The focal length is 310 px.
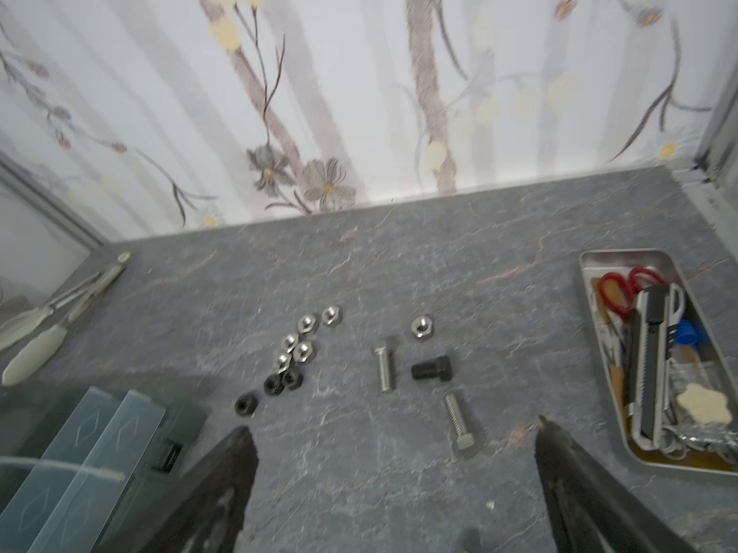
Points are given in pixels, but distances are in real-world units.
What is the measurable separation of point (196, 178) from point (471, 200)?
51.5 centimetres

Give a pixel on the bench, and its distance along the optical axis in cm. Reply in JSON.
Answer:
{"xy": [491, 249], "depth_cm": 41.3}

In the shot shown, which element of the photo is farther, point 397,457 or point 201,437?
point 201,437

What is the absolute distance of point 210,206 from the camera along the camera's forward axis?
2.189 ft

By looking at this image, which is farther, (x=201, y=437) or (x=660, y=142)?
(x=660, y=142)

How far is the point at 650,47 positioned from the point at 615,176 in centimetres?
15.1

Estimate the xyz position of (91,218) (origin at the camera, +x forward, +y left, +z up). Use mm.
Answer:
(747, 615, 123)

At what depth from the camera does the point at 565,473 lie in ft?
0.237

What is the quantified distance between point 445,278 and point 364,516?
0.255m

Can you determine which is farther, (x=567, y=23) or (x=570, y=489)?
(x=567, y=23)

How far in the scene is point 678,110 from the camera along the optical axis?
1.295ft

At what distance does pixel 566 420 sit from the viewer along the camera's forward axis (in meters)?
0.273

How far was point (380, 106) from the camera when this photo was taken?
1.535 feet

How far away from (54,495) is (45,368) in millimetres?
263

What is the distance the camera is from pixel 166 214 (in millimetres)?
705

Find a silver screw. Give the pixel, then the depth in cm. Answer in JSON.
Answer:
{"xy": [460, 420], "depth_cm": 29.0}

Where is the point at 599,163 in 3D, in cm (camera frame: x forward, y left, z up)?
(46.2, -36.7, 16.8)

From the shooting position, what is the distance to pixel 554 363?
0.303 metres

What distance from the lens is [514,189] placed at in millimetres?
469
